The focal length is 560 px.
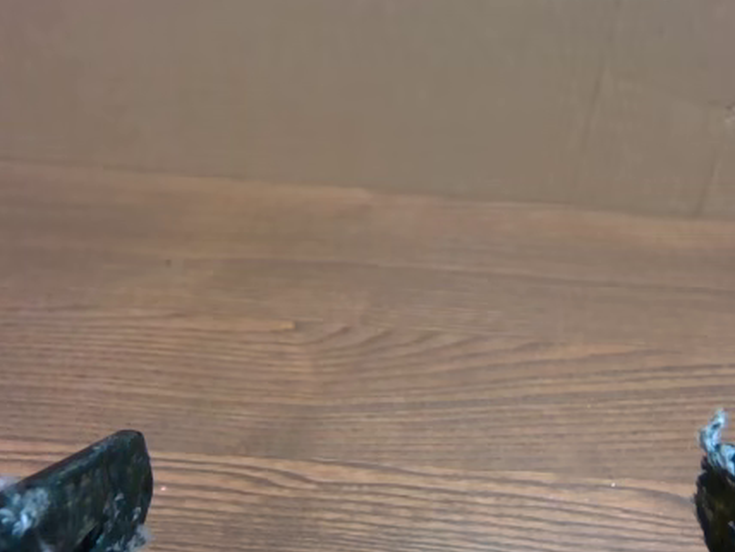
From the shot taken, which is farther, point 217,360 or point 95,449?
point 217,360

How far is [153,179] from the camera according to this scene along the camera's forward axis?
0.627 meters

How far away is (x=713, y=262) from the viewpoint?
1.627 ft

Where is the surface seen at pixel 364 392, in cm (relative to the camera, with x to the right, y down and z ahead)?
(0.0, 7.2, 34.8)

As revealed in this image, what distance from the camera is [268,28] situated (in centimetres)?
55.5

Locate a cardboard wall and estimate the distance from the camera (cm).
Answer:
(397, 76), 56.1 cm

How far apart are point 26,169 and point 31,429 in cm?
41.2

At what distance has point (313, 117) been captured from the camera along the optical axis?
59.2 centimetres

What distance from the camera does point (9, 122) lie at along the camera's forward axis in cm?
64.1

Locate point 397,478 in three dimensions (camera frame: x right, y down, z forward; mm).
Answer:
(16, 106, 293)

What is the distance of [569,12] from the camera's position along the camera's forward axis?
1.672ft

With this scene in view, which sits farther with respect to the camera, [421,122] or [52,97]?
[52,97]

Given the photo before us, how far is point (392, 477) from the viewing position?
0.294 metres

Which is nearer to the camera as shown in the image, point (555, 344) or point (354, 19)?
point (555, 344)

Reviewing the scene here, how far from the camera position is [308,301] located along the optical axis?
16.96 inches

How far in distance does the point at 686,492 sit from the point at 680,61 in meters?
0.429

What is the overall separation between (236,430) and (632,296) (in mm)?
325

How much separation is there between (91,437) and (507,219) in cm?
40.9
